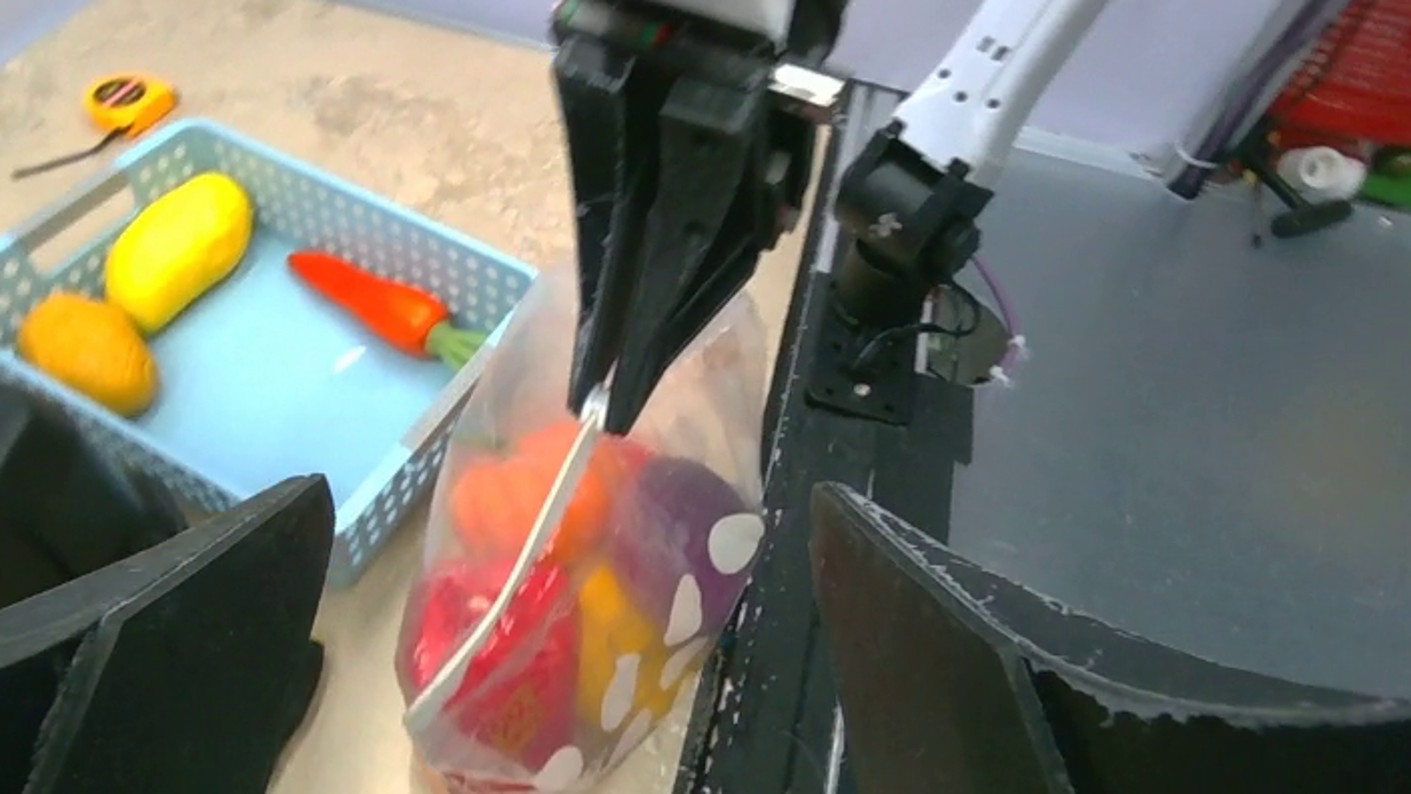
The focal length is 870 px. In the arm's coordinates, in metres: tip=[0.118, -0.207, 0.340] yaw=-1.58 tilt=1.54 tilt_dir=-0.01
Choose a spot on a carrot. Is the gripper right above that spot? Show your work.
Carrot: at (375, 301)
Going straight down, the gripper lands: below the picture
Offset right in the picture ≈ -0.131 m
Offset up in the picture ≈ 0.317 m
Picture right, in the arm's axes = (cos(yaw), sin(yaw)) = (cos(-1.58), sin(-1.58)) = (-0.009, -1.000)
Picture up, in the arm's axes = (-sin(yaw), cos(yaw)) = (1.000, -0.009)
Move = offset right × picture right + offset up × picture up = -0.131 × (-0.009, -1.000) + 0.317 × (1.000, -0.009) = (0.318, 0.128) m
New position = tip + move = (0.118, -0.207) + (0.318, 0.128) = (0.436, -0.079) m
Distance to move = √(0.318² + 0.128²) = 0.343 m
Lined up (within 0.02 m)? 0.343 ≥ 0.02, so no
